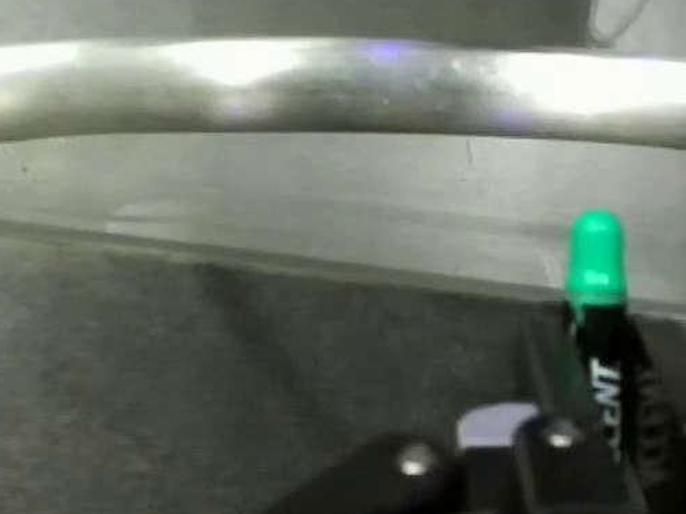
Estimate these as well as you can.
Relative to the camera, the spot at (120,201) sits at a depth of 103.0 cm.
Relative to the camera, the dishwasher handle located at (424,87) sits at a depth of 24.6 cm.
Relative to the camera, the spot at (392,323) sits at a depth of 16.9 cm.
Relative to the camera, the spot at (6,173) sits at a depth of 103.6 cm.
